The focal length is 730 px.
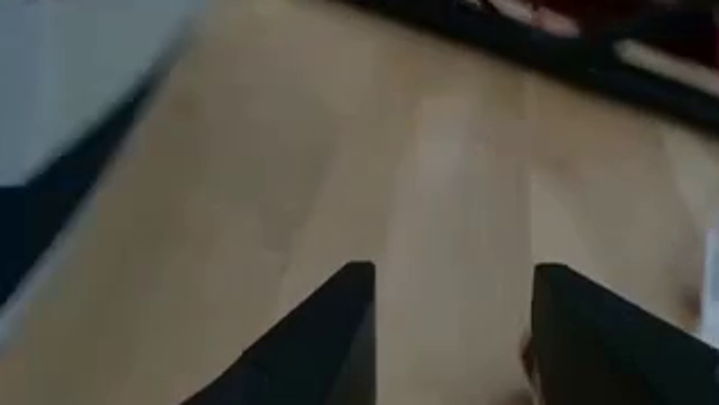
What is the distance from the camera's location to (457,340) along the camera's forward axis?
0.353m

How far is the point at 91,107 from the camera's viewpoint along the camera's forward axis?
9.66 inches

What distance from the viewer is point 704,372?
0.071 metres

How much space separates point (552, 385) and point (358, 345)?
0.030 meters

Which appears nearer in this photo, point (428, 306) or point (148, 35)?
point (148, 35)

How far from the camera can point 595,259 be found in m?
0.446

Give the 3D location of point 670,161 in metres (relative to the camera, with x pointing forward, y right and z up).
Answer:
(0.594, 0.258, 0.034)

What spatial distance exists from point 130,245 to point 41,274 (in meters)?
0.042

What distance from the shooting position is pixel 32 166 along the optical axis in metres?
0.221

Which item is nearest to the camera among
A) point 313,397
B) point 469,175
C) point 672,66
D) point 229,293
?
point 313,397

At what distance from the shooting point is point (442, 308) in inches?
14.50

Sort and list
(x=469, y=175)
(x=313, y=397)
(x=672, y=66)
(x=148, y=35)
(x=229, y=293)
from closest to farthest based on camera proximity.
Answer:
(x=313, y=397)
(x=148, y=35)
(x=229, y=293)
(x=469, y=175)
(x=672, y=66)

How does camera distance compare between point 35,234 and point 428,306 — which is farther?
point 428,306

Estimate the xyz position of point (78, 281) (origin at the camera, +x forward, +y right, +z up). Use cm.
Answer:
(31.6, -11.8, -3.3)

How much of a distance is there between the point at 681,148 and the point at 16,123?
0.561m

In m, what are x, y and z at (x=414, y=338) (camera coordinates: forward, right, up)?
(0.347, 0.027, -0.064)

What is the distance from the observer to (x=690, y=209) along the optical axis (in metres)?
0.532

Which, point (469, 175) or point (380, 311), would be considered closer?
point (380, 311)

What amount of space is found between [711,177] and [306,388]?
1.976 ft

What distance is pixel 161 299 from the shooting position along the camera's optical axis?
32.1 centimetres

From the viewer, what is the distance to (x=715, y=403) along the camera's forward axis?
65 mm

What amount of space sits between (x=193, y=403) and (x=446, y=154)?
0.435 m

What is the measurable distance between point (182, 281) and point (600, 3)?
6.098ft
